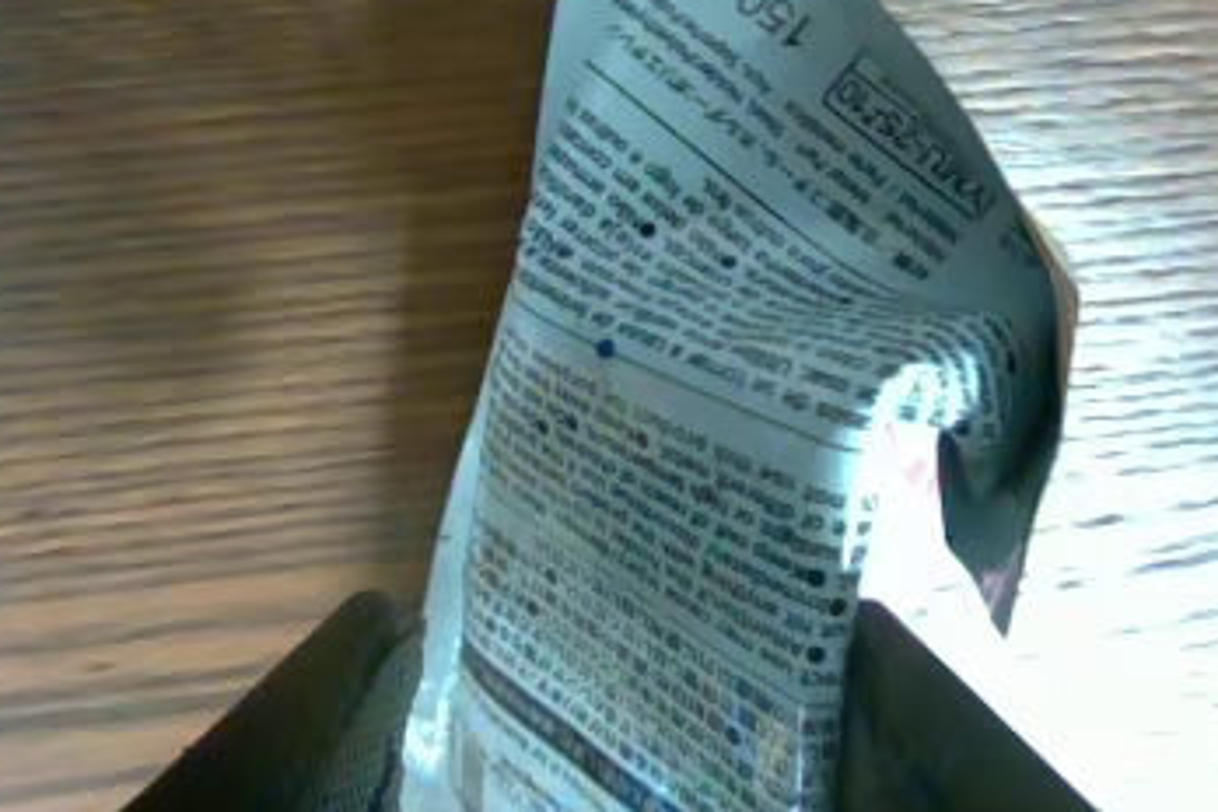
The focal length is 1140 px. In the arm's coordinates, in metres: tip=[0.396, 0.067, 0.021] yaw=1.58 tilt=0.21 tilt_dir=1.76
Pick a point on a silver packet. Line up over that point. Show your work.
Silver packet: pixel (726, 243)
Spot straight below the gripper: (606, 654)
Offset right in the picture ≈ 0.009 m
Offset up in the picture ≈ 0.035 m
Picture right, in the arm's axes = (cos(yaw), sin(yaw)) = (cos(1.58), sin(1.58)) = (-0.009, 1.000)
Picture up, in the arm's axes = (-sin(yaw), cos(yaw)) = (-1.000, -0.009)
Move = offset right * picture right + offset up * picture up = 0.009 * (-0.009, 1.000) + 0.035 * (-1.000, -0.009) = (-0.035, 0.009) m
New position = tip + move = (0.396, 0.067) + (-0.035, 0.009) = (0.361, 0.076) m
Length of the move = sqrt((-0.035)^2 + 0.009^2) = 0.036 m
Lined up to begin with (within 0.02 m)? 0.036 >= 0.02, so no
